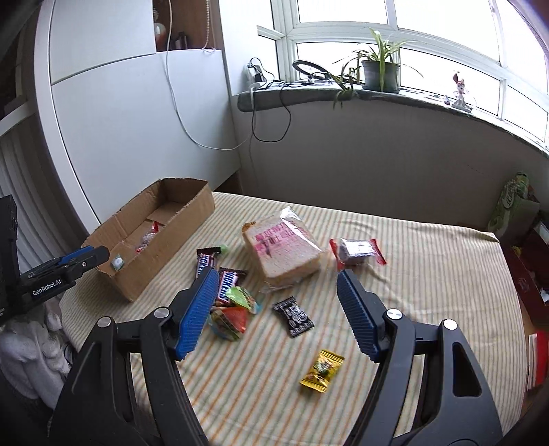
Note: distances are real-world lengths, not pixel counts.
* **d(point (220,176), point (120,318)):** 63.0 cm
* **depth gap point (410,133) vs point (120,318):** 31.3 cm
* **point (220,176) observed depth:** 77.4 cm
